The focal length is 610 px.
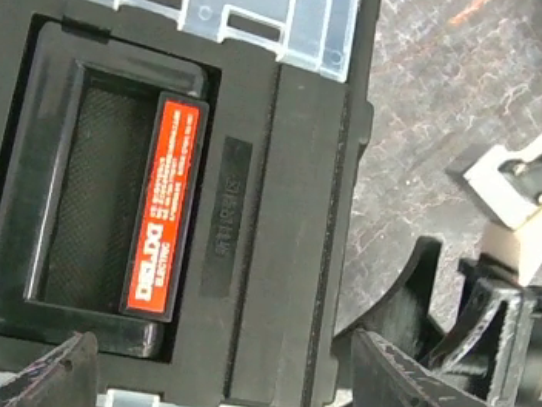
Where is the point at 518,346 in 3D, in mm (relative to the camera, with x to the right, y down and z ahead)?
(107, 62, 263)

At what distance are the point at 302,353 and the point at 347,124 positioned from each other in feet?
0.343

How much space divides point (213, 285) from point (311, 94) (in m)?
0.096

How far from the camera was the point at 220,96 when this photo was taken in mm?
260

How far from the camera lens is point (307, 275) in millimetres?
259

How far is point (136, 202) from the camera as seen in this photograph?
9.73 inches

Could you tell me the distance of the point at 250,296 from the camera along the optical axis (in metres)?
0.247

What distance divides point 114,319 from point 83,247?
0.031 meters

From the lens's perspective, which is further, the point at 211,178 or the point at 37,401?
the point at 211,178

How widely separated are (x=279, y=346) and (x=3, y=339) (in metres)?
0.108

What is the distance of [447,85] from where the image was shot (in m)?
0.574

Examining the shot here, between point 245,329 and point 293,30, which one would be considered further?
point 293,30

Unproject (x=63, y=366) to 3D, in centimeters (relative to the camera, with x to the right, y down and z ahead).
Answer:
(-4.1, 3.2, 11.5)

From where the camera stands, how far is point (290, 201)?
26.2 centimetres

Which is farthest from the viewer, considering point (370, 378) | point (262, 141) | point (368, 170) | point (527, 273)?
point (368, 170)

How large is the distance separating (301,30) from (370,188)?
10.30 inches

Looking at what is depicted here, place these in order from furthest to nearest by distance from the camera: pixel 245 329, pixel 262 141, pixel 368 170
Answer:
pixel 368 170 → pixel 262 141 → pixel 245 329

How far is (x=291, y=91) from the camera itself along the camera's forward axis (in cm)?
27.2

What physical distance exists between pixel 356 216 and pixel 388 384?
407 mm

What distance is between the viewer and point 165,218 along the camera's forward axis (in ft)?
0.794

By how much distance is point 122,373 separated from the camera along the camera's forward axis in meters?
0.224

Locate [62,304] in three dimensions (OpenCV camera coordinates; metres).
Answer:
(-0.080, 0.039, 0.225)
